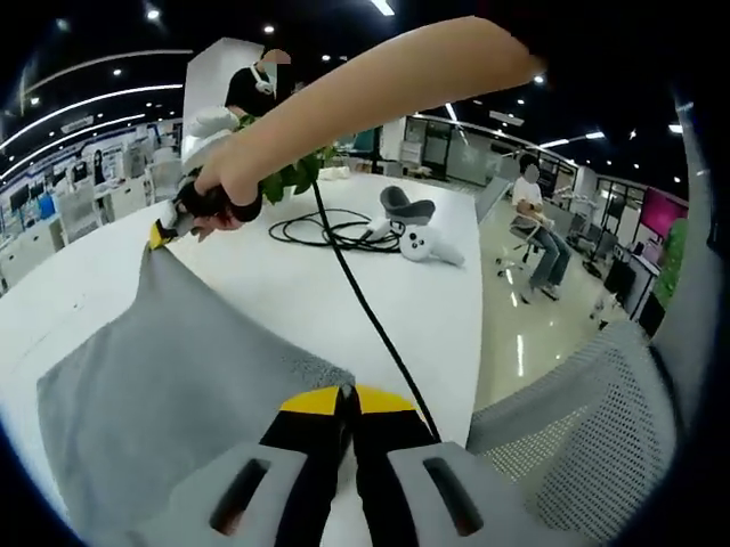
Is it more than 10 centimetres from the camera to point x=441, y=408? Yes.
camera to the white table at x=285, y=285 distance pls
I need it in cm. 35.6 centimetres.
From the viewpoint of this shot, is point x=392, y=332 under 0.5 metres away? Yes.
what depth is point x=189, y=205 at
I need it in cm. 20.9 centimetres.
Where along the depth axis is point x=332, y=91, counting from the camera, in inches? 5.0 inches.
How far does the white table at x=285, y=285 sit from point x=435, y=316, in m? 0.225 metres.
